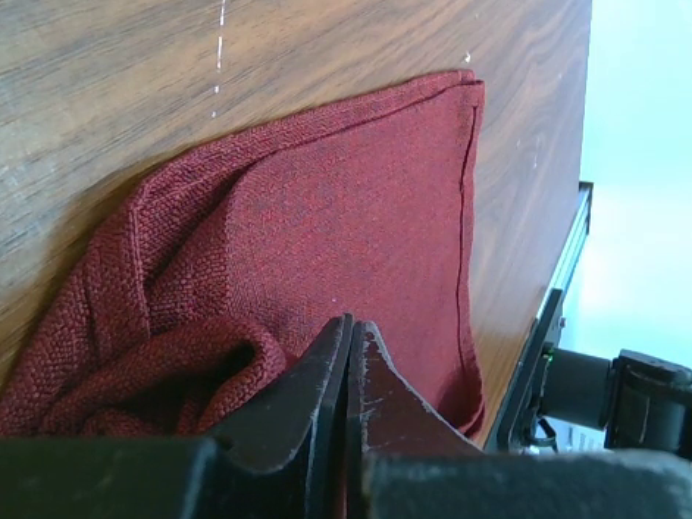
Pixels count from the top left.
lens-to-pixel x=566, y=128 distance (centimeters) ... 51.7
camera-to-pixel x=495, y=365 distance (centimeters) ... 41.1
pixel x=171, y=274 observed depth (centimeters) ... 11.7
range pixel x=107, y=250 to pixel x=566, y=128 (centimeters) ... 49.6
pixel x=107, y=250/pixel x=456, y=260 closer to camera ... pixel x=107, y=250
